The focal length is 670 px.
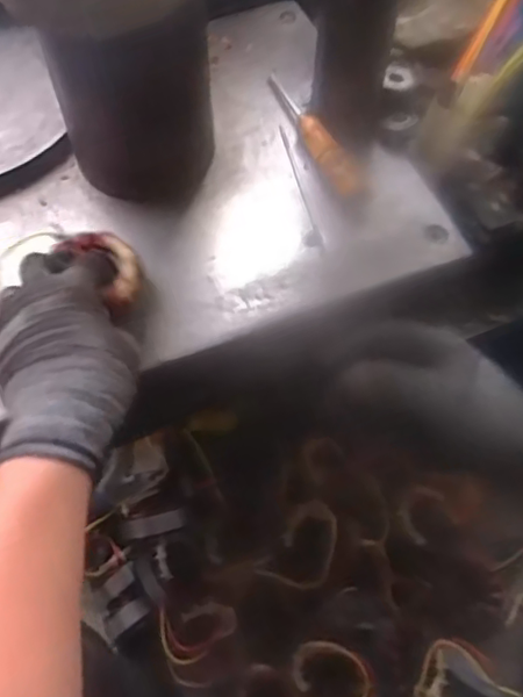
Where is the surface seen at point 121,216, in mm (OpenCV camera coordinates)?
(-125, -118, 589)

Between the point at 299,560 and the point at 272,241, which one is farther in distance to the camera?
the point at 299,560

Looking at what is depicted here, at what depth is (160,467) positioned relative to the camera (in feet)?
2.691

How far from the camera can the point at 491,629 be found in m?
0.793

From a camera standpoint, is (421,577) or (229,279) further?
(421,577)

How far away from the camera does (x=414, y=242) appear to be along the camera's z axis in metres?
0.579

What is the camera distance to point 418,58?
0.770 m

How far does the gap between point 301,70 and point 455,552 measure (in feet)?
1.870

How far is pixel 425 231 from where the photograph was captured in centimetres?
57.8

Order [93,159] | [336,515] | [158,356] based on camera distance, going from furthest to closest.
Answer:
[336,515]
[93,159]
[158,356]

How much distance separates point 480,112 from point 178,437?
19.66 inches

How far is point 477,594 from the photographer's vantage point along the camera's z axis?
80.5 centimetres

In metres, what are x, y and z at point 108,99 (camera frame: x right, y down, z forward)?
(-0.119, -0.195, 0.507)

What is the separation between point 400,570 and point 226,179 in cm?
49.2

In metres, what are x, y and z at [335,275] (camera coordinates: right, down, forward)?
(0.063, -0.063, 0.576)

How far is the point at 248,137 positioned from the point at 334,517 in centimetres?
41.8

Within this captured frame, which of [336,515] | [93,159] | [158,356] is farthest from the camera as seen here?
[336,515]

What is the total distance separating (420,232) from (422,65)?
30.7 centimetres

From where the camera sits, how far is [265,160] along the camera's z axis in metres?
0.616

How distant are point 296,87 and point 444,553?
1.810ft

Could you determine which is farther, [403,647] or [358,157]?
[403,647]

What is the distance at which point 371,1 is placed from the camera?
20.02 inches

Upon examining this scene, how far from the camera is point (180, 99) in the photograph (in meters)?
0.538
